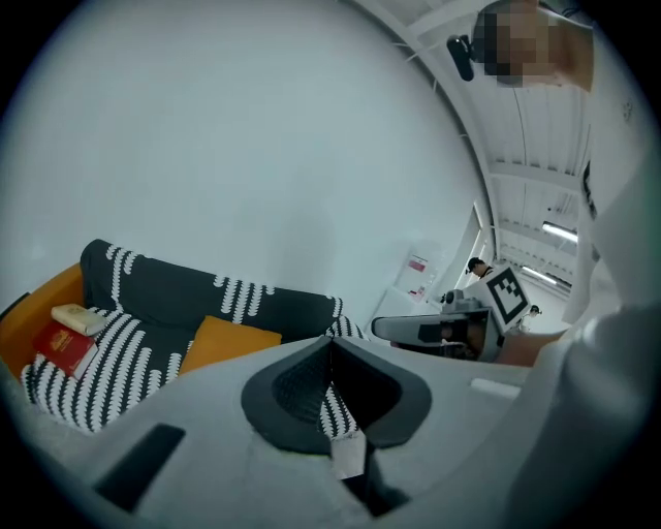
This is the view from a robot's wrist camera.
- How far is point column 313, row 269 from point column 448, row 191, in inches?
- Best guess: 63.5 inches.
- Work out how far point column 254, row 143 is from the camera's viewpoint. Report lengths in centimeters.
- Around 55.2 centimeters.
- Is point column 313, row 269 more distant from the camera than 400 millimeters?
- Yes
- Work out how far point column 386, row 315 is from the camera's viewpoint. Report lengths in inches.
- I'd estimate 48.9 inches.
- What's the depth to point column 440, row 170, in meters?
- About 1.168 meters.
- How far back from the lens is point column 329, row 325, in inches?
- Depth: 39.6 inches.
